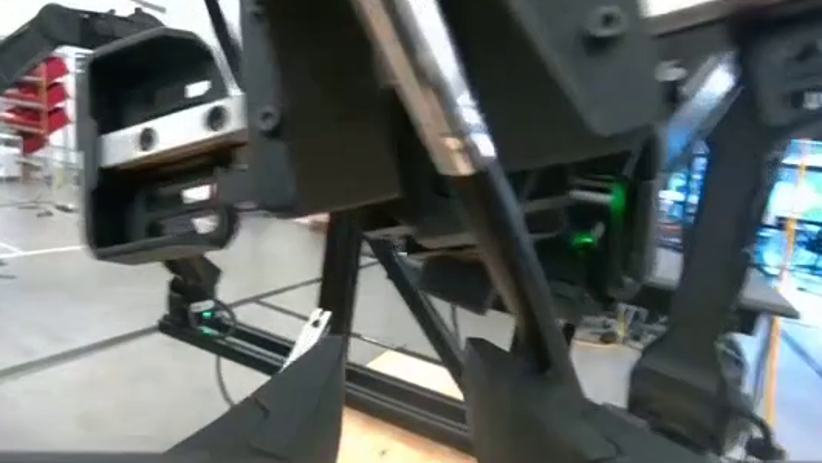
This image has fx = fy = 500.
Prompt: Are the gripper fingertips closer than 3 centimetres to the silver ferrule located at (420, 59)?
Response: no

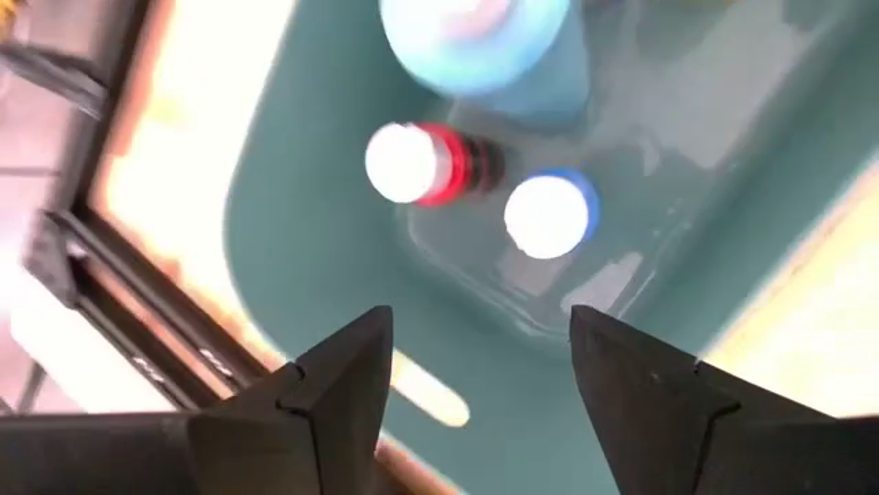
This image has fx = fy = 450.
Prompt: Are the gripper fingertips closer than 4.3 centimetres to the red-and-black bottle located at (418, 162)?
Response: no

